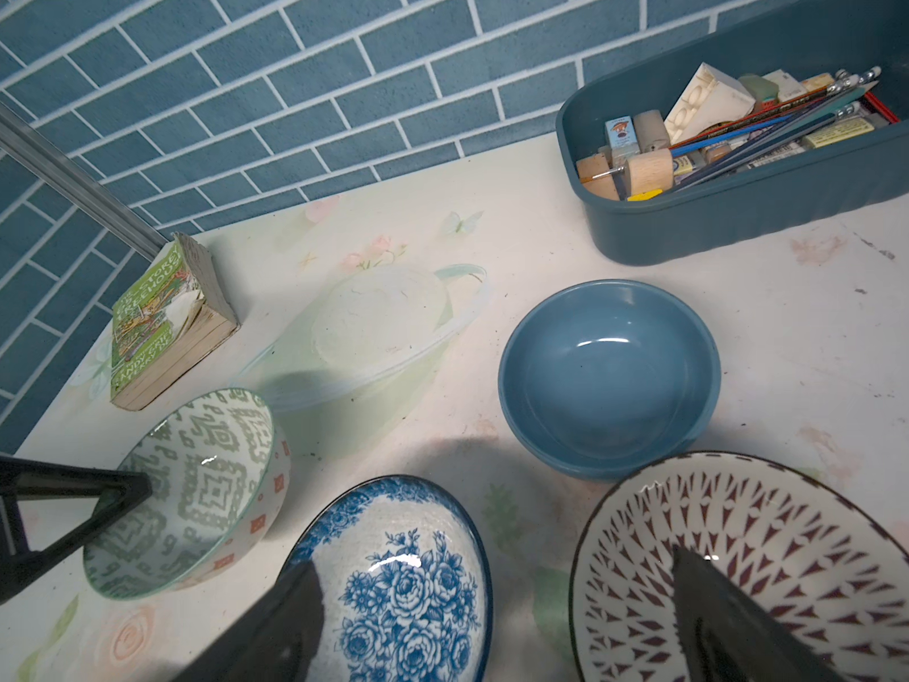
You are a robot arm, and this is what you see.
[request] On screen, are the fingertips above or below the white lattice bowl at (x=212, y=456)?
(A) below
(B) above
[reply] (A) below
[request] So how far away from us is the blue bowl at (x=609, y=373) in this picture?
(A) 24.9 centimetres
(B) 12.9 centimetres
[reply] (A) 24.9 centimetres
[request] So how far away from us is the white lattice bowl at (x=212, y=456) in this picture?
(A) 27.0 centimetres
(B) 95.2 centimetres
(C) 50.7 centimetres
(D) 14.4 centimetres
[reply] (A) 27.0 centimetres
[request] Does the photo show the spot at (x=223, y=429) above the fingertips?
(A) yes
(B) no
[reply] (A) yes
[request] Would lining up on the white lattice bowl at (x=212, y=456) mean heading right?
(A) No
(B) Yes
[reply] (A) No
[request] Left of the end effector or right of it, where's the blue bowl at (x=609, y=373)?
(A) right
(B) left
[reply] (A) right
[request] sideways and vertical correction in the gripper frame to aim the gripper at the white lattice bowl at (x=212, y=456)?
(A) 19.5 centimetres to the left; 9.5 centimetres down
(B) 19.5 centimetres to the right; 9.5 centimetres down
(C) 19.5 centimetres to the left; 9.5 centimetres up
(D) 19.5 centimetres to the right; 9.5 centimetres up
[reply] (A) 19.5 centimetres to the left; 9.5 centimetres down
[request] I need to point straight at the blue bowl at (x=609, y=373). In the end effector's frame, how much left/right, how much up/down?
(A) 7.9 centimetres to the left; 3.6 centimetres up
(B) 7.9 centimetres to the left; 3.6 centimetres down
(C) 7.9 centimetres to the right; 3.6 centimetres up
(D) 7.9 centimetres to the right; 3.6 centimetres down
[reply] (D) 7.9 centimetres to the right; 3.6 centimetres down
